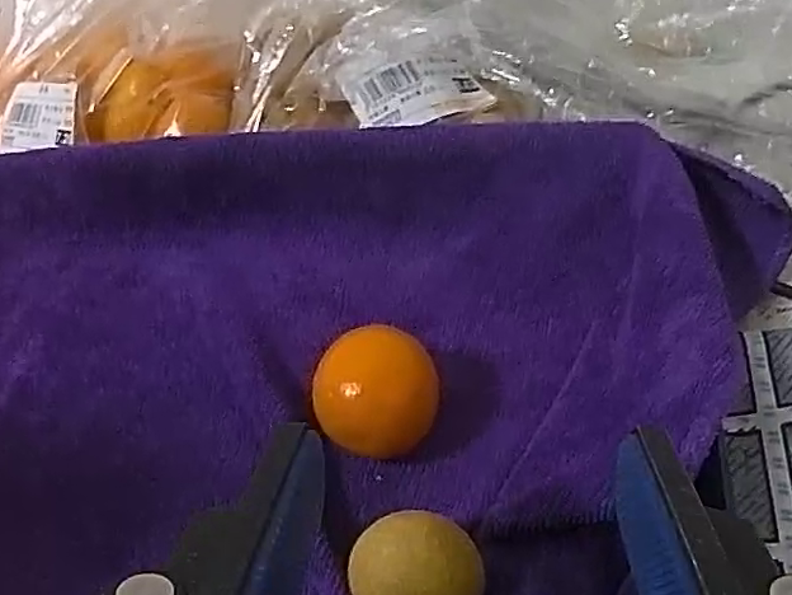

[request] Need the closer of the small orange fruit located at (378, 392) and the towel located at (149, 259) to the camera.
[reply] It looks like the small orange fruit is nearer.
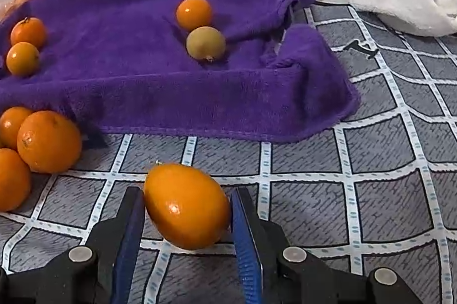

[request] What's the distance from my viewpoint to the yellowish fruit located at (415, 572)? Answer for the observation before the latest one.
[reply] About 145 mm from the camera.
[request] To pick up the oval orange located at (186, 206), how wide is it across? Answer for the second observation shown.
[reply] About 29 mm.
